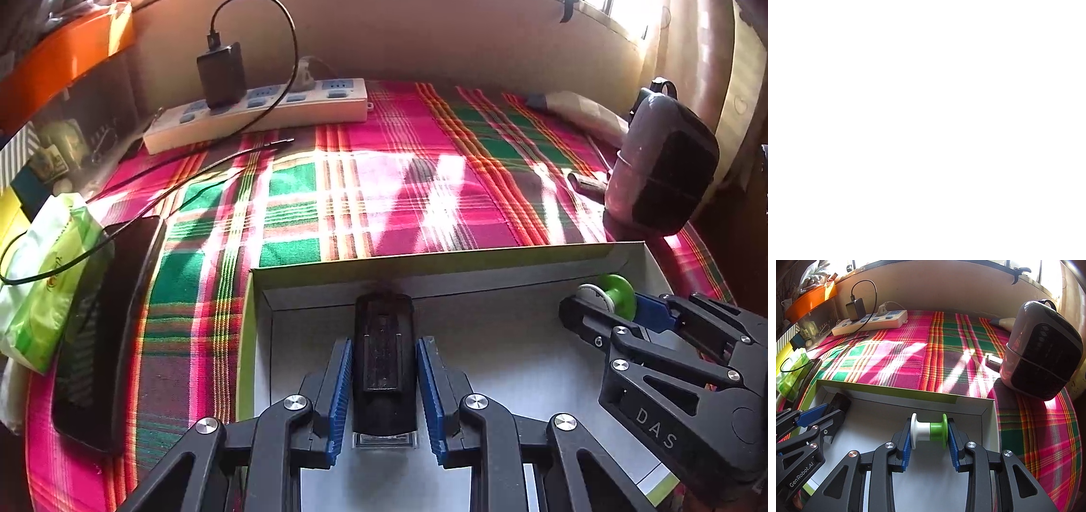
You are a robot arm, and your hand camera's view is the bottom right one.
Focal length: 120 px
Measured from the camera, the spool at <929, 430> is 10.0 centimeters away.
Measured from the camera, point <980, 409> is 12.2 centimeters away.
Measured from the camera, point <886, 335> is 24.6 centimeters away.
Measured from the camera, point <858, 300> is 24.0 centimeters away.
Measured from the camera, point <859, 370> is 17.9 centimeters away.
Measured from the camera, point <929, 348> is 21.3 centimeters away.
